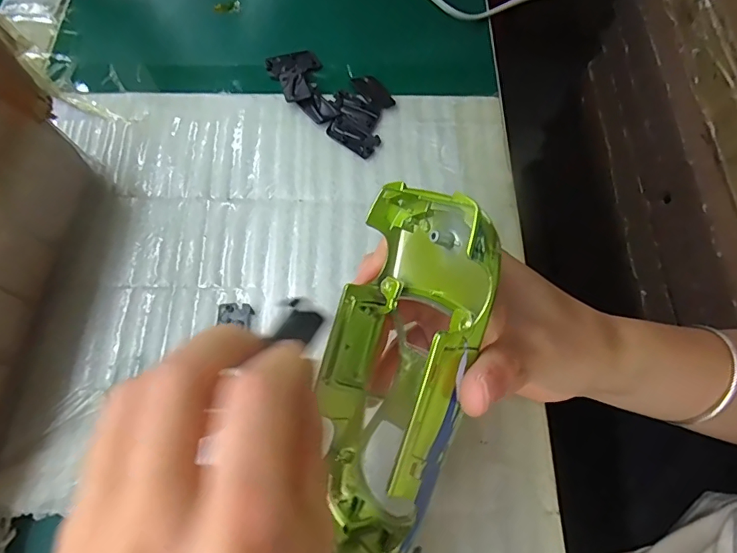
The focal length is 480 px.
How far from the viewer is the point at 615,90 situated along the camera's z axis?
75.0 centimetres

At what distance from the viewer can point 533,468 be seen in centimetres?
22.2

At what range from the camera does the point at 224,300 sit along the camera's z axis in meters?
0.250

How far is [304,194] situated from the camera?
27.9 cm

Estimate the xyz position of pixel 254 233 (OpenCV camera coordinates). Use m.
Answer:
(-0.063, -0.024, 0.267)

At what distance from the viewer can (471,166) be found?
0.288 metres

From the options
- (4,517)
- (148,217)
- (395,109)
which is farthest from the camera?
(395,109)

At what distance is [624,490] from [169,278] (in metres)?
0.335

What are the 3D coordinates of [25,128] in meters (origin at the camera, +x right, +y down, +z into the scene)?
(-0.155, -0.067, 0.217)

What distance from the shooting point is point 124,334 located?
0.244 meters

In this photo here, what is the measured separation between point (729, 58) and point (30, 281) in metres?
0.649

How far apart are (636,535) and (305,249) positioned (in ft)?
0.972

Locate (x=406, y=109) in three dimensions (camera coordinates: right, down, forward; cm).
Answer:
(2.4, -10.6, 30.4)

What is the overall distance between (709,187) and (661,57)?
0.671 ft

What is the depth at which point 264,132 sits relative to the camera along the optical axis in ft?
0.965

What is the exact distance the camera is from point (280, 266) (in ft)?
0.847

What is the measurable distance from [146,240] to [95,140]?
0.080 meters

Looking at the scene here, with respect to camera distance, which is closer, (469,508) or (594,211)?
(469,508)

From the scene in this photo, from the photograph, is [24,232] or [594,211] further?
[594,211]

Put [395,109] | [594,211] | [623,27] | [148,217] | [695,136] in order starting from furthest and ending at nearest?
[594,211]
[623,27]
[695,136]
[395,109]
[148,217]

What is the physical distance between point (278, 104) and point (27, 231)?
15.4cm

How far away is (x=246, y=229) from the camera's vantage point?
0.268 metres

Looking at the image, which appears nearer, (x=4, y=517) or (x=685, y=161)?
(x=4, y=517)
